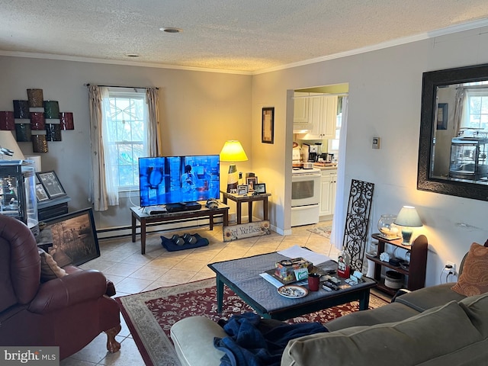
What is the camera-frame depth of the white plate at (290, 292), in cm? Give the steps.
Opposite edges: (277, 291), (308, 291)
Real size across the line of sight ≈ 21.3 cm
Size in pixels = 308 − 277 = 31 px
Focal length ≈ 370 px
Depth = focal length × real size / size in pixels = 370 × 21.3 / 31 = 254.2 cm
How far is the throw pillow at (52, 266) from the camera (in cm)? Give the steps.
Opposite edges: (42, 249), (42, 281)
Real size across the line of sight ≈ 20.3 cm
Size in pixels = 281 − 249 = 32 px
Depth = focal length × real size / size in pixels = 370 × 20.3 / 32 = 234.7 cm
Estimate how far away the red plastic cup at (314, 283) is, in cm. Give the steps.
Opposite edges: (313, 273), (313, 291)
Real size across the line of sight ≈ 12.9 cm
Size in pixels = 291 − 273 = 18 px
Depth = focal length × real size / size in pixels = 370 × 12.9 / 18 = 265.2 cm
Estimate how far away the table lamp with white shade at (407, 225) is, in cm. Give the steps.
Opposite edges: (398, 213), (410, 243)
Real size across the line of sight ≈ 30.5 cm
Size in pixels = √((410 − 398)² + (243 − 213)²) = 32 px
Depth = focal length × real size / size in pixels = 370 × 30.5 / 32 = 352.7 cm
